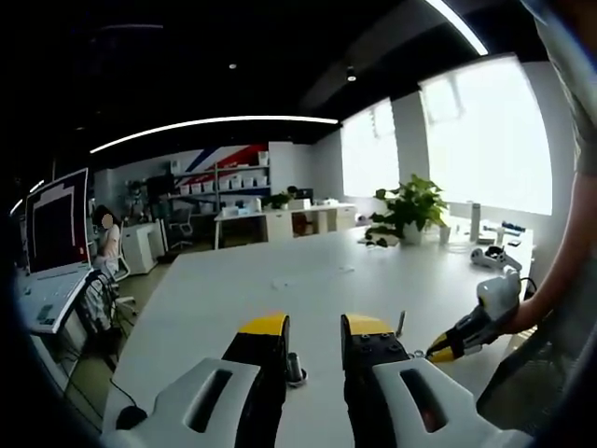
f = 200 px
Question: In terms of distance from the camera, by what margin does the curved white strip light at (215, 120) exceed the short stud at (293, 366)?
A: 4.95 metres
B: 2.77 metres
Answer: B: 2.77 metres

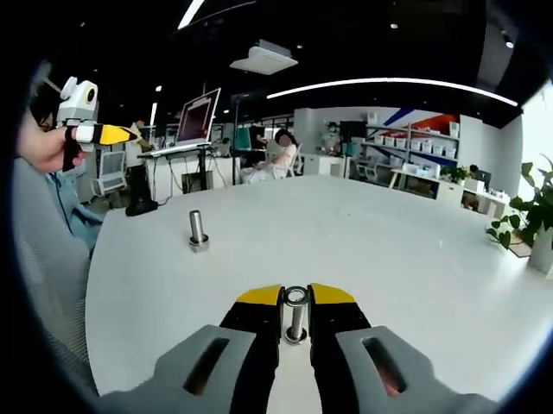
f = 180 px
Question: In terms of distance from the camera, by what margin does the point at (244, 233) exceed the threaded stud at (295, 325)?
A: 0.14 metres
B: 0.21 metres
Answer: B: 0.21 metres

